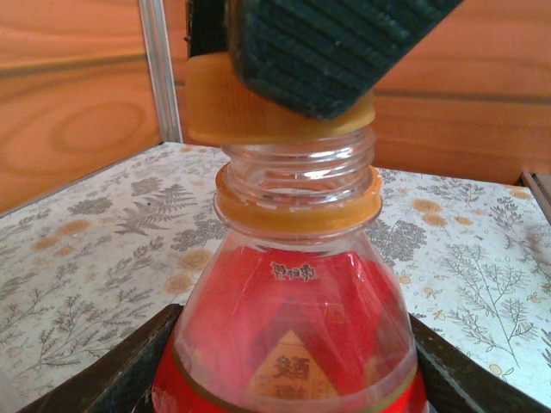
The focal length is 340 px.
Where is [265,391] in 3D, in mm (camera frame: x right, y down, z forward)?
(-2, 36, 64)

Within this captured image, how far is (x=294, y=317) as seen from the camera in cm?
7.0

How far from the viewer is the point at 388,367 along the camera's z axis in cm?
6.6

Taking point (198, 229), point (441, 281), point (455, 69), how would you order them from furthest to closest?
point (455, 69) > point (198, 229) > point (441, 281)

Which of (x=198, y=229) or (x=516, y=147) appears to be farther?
(x=516, y=147)

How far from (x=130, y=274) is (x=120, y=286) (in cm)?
2.1

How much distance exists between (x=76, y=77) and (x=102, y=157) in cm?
15.4

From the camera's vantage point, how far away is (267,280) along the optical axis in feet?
0.239

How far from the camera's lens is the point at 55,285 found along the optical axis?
1.130 feet

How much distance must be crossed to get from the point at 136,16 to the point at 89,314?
2.065ft

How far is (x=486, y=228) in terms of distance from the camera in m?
0.425

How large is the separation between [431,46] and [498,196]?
10.26 inches

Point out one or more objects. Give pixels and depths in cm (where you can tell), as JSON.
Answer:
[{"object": "orange collar ring", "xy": [296, 211]}, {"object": "red bottle", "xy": [293, 319], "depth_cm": 7.0}]

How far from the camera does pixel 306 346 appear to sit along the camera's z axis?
0.222ft

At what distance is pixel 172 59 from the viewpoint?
29.20 inches

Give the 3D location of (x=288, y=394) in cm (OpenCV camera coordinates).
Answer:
(0.2, 3.6, 6.4)

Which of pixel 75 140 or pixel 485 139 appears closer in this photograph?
pixel 485 139

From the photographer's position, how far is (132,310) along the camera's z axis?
0.312 meters
